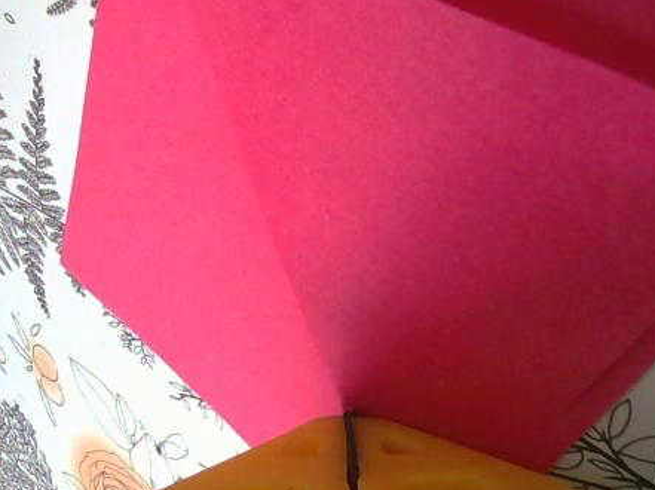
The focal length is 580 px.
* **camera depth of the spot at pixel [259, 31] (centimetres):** 8
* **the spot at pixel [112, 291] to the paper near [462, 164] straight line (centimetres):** 8
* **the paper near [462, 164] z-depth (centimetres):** 7
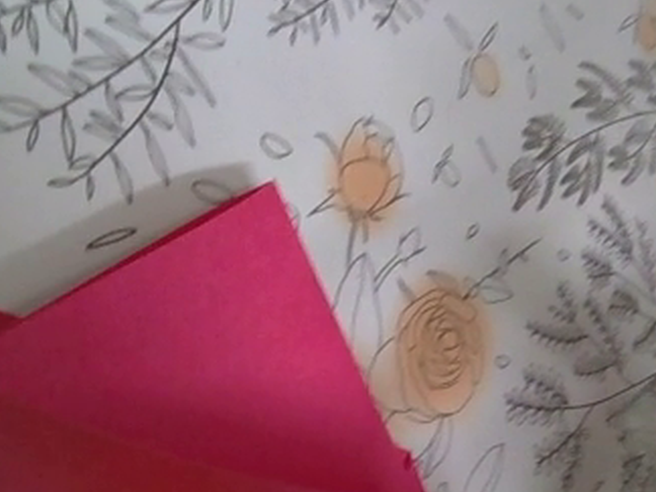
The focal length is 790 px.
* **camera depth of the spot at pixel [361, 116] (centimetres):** 15
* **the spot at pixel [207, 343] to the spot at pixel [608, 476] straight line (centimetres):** 12
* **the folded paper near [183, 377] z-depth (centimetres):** 12
